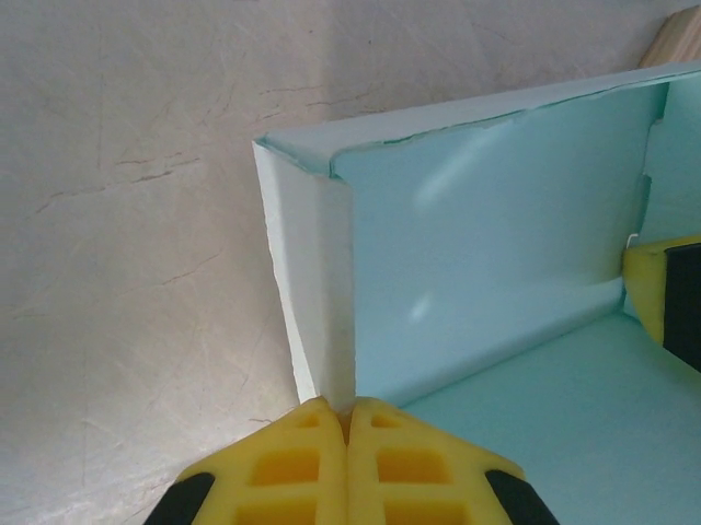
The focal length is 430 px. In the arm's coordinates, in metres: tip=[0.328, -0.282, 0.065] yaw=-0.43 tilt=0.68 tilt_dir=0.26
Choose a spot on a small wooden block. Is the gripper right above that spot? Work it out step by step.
Small wooden block: at (677, 41)
Spot straight below the gripper: (268, 374)
Offset right in the image ≈ 0.207 m
Offset up in the image ≈ 0.139 m
Image right, in the arm's axes = (cos(yaw), sin(yaw)) = (cos(-0.43), sin(-0.43)) = (0.909, -0.417)
Image up, in the arm's axes = (-sin(yaw), cos(yaw)) = (0.417, 0.909)
Move = offset right × image right + offset up × image up = 0.207 × (0.909, -0.417) + 0.139 × (0.417, 0.909) = (0.246, 0.040) m
New position = tip + move = (0.328, -0.282) + (0.246, 0.040) = (0.574, -0.242) m
Distance to move = √(0.246² + 0.040²) = 0.249 m
Lined up (within 0.02 m)? 0.249 ≥ 0.02, so no
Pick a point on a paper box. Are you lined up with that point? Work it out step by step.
Paper box: at (449, 237)
Spot straight below the gripper: (268, 374)
Offset right in the image ≈ 0.054 m
Offset up in the image ≈ 0.041 m
Image right, in the arm's axes = (cos(yaw), sin(yaw)) = (cos(-0.43), sin(-0.43)) = (0.909, -0.417)
Image up, in the arm's axes = (-sin(yaw), cos(yaw)) = (0.417, 0.909)
Move = offset right × image right + offset up × image up = 0.054 × (0.909, -0.417) + 0.041 × (0.417, 0.909) = (0.066, 0.015) m
New position = tip + move = (0.328, -0.282) + (0.066, 0.015) = (0.394, -0.267) m
Distance to move = √(0.066² + 0.015²) = 0.068 m
Lined up (within 0.02 m)? 0.068 ≥ 0.02, so no
